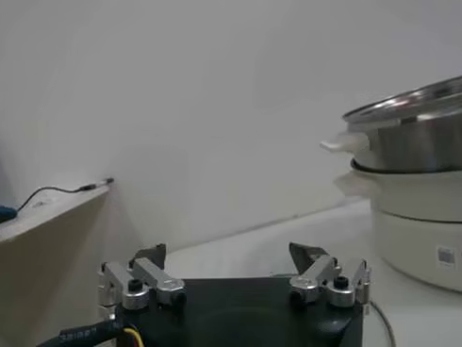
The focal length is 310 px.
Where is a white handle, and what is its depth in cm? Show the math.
Position in the image: (348, 142)
Endpoints: (321, 143), (368, 143)
Apparent size = 368 − 321 = 47 px
Actual size ≈ 6.4 cm
Distance from the camera = focal length × actual size ÷ apparent size = 310 × 6.4 ÷ 47 = 42.2 cm
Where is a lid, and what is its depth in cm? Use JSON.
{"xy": [461, 94], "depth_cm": 28.5}
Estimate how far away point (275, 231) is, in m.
0.694
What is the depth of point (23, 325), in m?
0.883
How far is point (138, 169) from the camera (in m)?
0.769
